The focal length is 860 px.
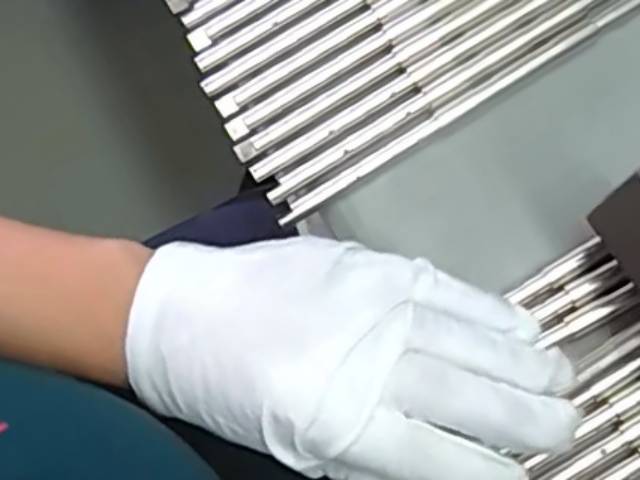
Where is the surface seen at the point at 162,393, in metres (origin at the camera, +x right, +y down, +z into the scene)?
(-0.052, 0.051, 0.294)

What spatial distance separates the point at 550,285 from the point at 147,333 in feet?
0.480

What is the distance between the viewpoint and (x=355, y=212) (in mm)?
335

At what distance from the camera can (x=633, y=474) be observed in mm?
305

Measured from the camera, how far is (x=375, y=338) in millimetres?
269

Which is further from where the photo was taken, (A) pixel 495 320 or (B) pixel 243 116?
(B) pixel 243 116

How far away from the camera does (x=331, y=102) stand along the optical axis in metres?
0.337

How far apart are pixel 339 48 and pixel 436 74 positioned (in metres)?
0.040

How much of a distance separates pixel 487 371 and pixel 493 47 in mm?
132

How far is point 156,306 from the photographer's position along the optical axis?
0.294 meters

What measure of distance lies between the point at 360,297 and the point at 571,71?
0.136 metres

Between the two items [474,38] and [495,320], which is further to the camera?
[474,38]

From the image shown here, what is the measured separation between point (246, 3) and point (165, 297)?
127mm

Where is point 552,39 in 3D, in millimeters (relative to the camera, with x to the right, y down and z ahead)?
(93, -80, 336)

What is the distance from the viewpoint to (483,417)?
275 mm

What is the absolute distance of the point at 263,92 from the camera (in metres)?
0.340

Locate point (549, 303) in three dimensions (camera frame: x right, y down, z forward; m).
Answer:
(0.086, 0.024, 0.318)

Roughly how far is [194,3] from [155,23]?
0.828 meters

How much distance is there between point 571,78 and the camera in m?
0.334

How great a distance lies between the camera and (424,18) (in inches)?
13.33

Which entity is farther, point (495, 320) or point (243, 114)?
point (243, 114)
